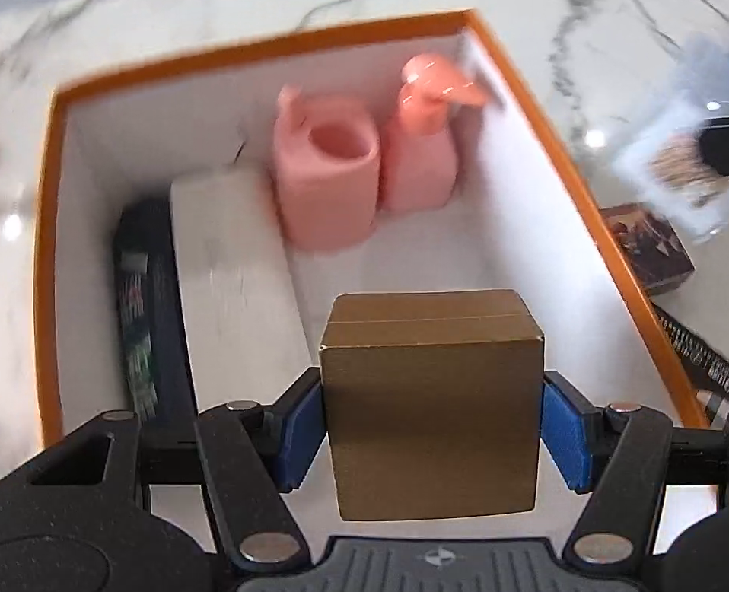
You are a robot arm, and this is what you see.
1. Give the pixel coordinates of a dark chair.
Not visible
